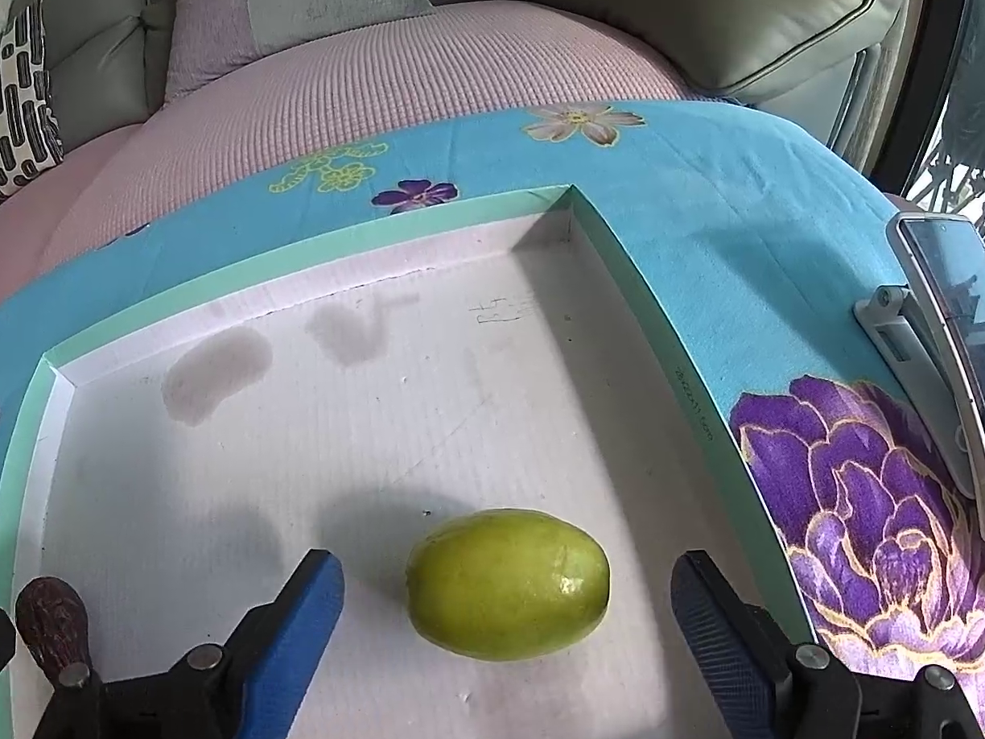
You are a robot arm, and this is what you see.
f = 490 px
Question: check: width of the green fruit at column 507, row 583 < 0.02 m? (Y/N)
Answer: N

